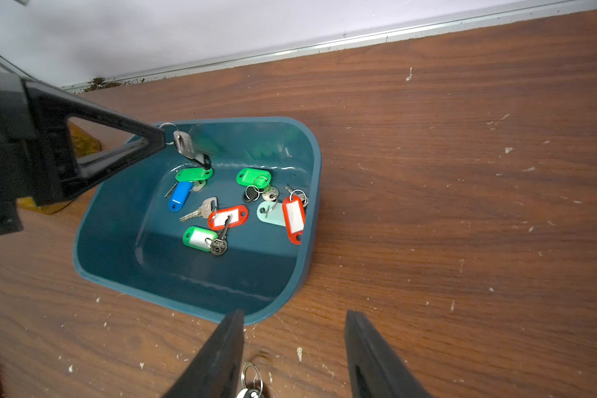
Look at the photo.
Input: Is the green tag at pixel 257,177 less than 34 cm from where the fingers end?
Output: Yep
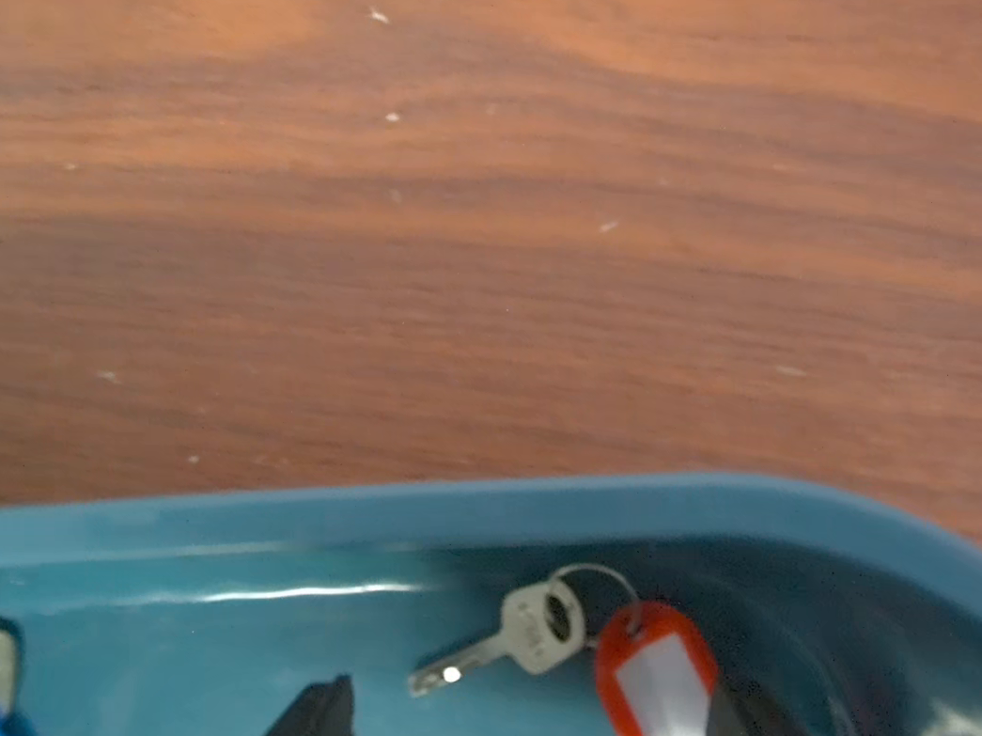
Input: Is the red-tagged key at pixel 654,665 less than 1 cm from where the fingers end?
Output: Nope
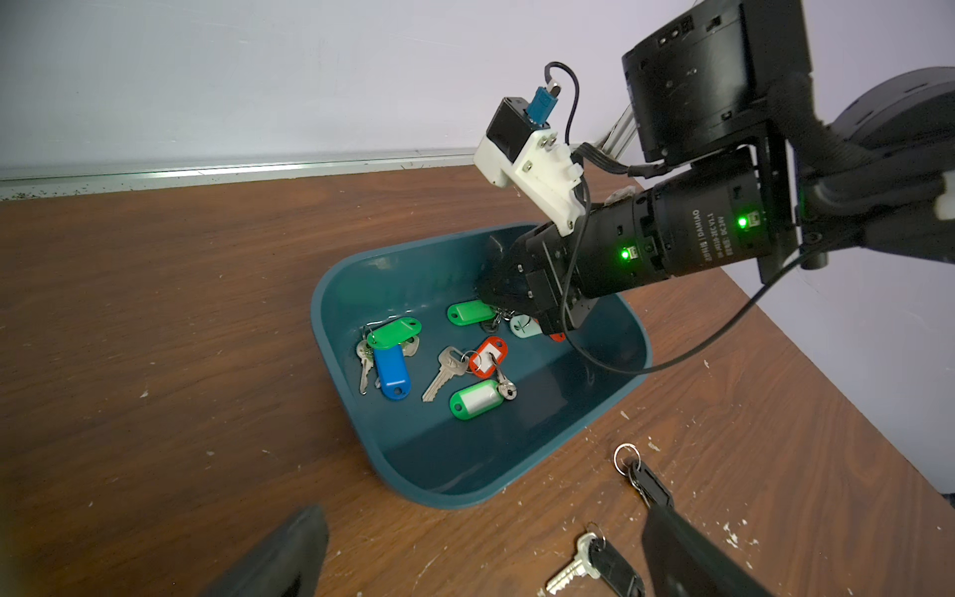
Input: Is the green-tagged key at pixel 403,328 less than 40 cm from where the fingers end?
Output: Yep
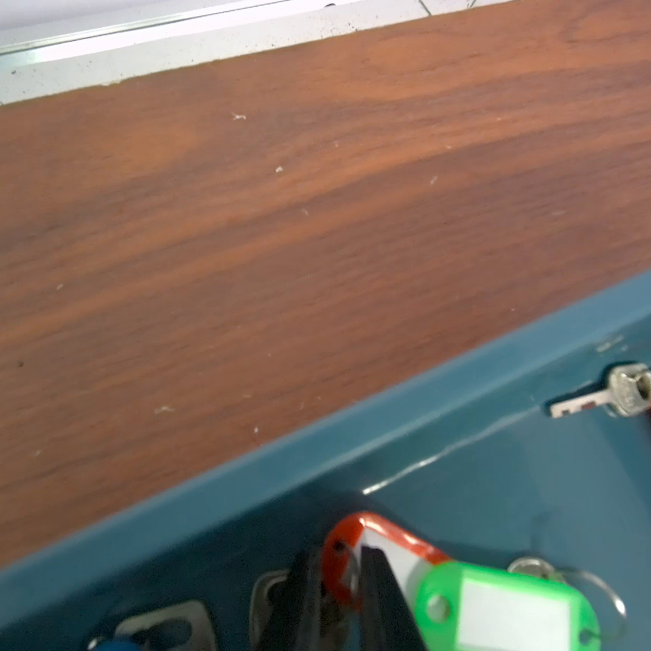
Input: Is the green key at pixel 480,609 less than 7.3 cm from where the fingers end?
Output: Yep
